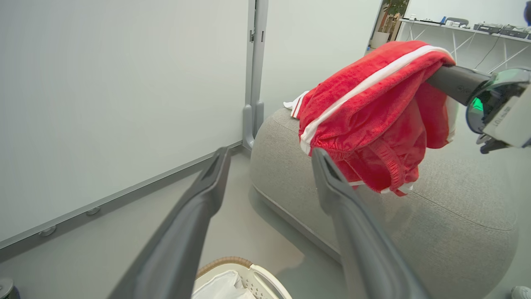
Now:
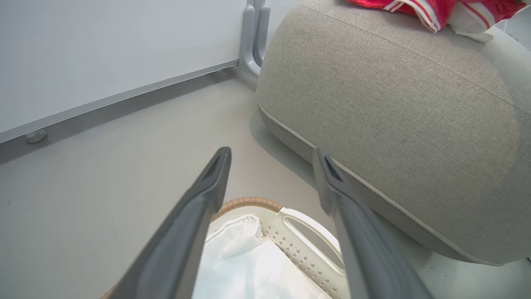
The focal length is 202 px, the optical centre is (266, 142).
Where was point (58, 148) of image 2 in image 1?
[108, 218]
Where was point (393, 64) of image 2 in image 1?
hidden
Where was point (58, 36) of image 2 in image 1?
[118, 148]
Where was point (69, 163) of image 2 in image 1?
[115, 230]
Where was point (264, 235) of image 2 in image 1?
[245, 287]
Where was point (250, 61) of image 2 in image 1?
[251, 141]
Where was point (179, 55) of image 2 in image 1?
[195, 145]
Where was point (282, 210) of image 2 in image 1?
[251, 266]
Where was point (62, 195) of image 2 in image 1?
[108, 254]
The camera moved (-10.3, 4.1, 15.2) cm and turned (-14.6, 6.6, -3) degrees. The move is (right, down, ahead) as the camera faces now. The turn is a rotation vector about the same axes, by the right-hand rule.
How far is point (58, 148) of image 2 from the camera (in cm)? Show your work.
In image 1: (108, 218)
Lens distortion: too large to triangulate
Depth ≈ 40.4 cm
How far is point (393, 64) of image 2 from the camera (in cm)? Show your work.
In image 1: hidden, so can't triangulate
Depth ≈ 27.5 cm
